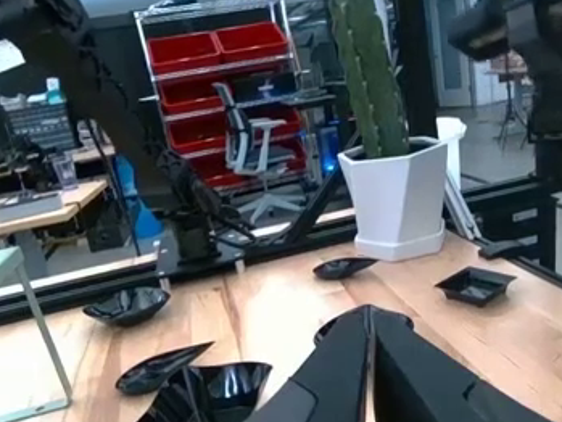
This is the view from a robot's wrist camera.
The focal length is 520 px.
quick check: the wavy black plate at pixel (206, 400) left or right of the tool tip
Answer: left
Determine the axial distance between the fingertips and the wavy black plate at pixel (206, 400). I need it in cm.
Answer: 23.2
